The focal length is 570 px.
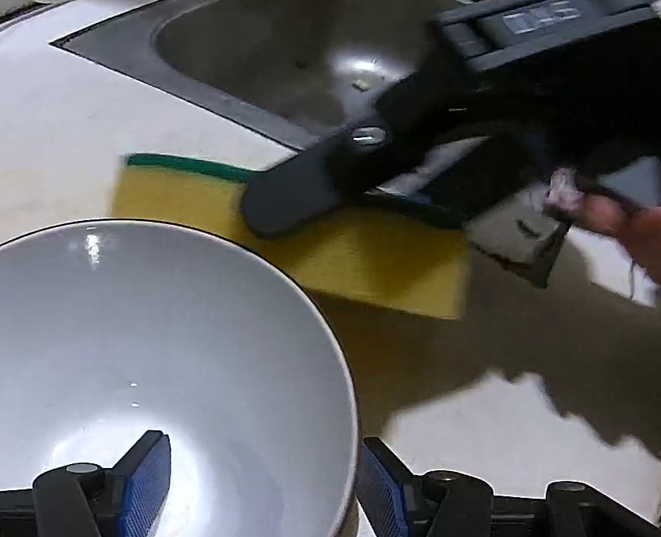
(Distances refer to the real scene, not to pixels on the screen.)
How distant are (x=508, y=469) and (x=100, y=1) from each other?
456 millimetres

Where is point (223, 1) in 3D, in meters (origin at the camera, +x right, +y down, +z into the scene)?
(-0.087, -0.236, 0.461)

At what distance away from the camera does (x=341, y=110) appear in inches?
23.54

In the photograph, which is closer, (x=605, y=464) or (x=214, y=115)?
(x=605, y=464)

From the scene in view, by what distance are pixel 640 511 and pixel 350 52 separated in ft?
1.876

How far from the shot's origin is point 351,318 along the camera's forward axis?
225 mm

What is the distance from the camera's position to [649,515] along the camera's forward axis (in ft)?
0.599

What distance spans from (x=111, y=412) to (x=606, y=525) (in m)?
0.146

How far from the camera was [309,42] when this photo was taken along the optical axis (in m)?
0.603

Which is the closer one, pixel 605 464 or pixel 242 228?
pixel 242 228

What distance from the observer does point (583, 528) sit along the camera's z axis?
0.077m

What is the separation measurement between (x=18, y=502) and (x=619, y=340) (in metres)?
0.251

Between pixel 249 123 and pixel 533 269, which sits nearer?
pixel 533 269

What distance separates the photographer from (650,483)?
7.60 inches

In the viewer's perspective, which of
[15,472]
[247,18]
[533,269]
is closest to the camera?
[15,472]

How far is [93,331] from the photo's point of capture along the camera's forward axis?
16.8 centimetres

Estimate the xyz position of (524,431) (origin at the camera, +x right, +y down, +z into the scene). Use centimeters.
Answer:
(7.4, 6.0, 20.2)

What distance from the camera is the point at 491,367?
0.724ft

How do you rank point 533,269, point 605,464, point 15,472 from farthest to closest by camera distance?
point 533,269
point 605,464
point 15,472

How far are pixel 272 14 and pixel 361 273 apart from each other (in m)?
0.438

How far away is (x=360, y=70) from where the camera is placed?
2.102 ft

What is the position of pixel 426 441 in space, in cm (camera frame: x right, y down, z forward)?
(3.4, 5.9, 19.2)

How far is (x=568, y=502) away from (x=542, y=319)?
16.8 cm
